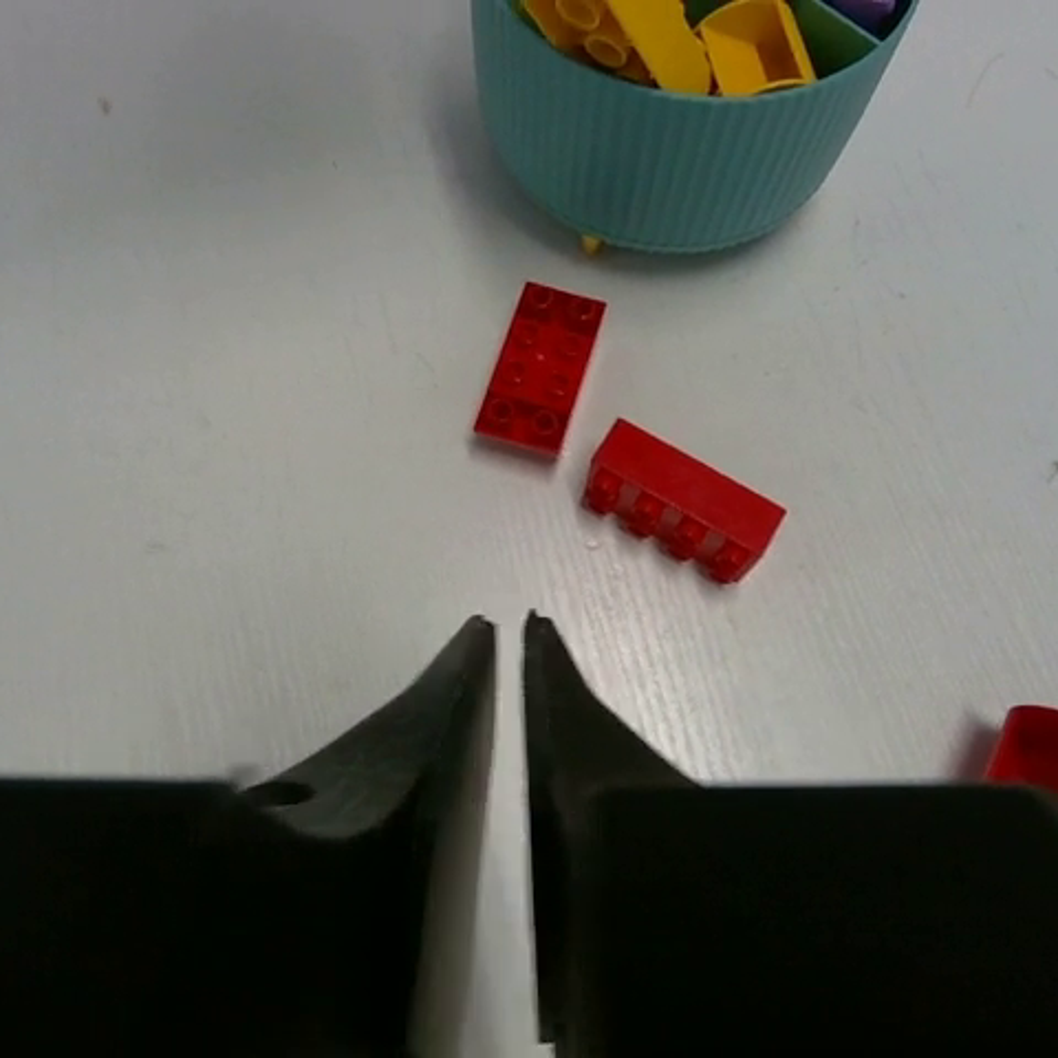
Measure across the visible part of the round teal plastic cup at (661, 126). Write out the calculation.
Real span ≈ 12.7 cm
Edge pixels: (488, 126), (854, 126)
Span in the image = 854 - 488 = 366 px
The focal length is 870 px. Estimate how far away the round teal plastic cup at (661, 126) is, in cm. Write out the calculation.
Distance from the camera = focal length * real span / span in the image = 870 * 12.7 / 366 = 30.2 cm
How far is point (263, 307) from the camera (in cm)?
33.0
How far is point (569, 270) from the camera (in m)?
0.34
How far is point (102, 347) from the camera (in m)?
0.32
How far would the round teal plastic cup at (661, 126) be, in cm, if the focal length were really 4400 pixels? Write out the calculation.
Distance from the camera = focal length * real span / span in the image = 4400 * 12.7 / 366 = 152.7 cm
